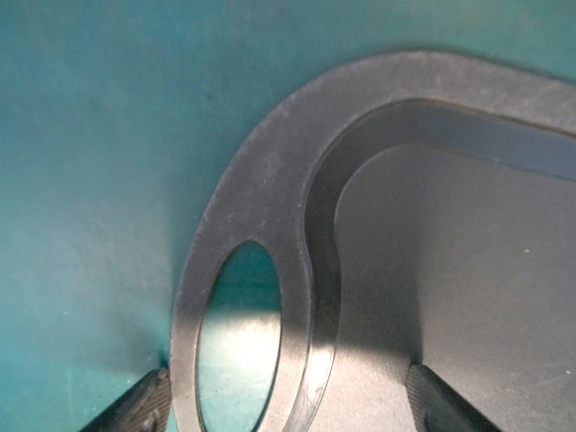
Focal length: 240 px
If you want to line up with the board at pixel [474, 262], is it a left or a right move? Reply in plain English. With the gripper as reference, the board at pixel [474, 262] sits to the right.
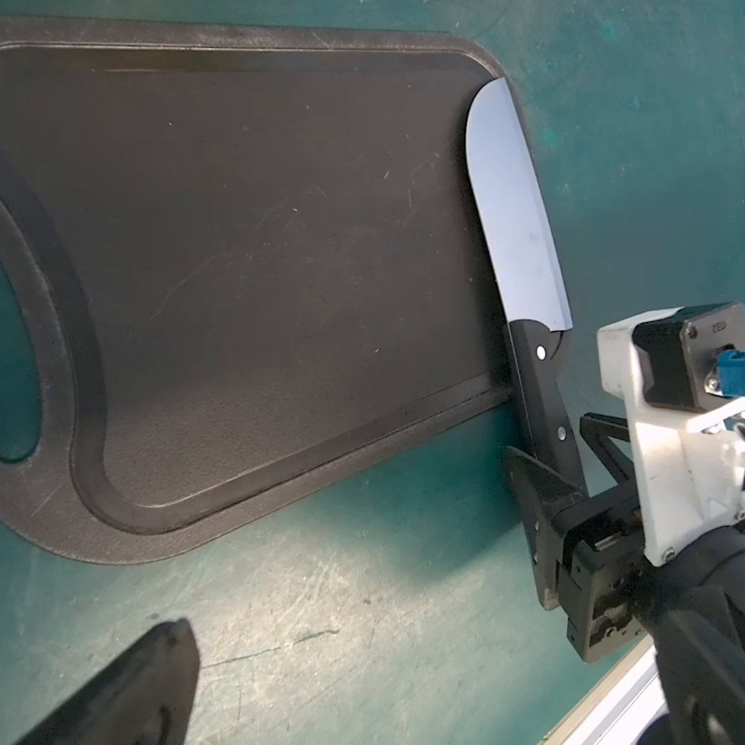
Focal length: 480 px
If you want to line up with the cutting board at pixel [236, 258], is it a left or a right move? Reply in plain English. With the gripper as reference, the cutting board at pixel [236, 258] sits to the left.
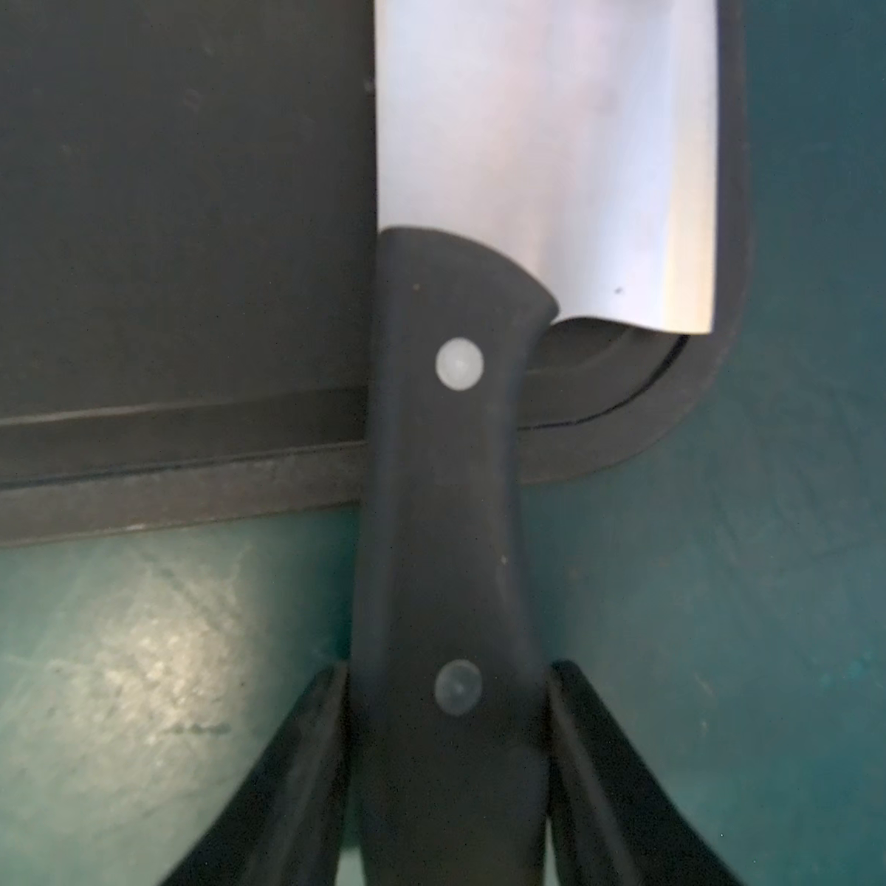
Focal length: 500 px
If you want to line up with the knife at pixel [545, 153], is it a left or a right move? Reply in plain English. With the gripper as reference, the knife at pixel [545, 153] sits to the right.
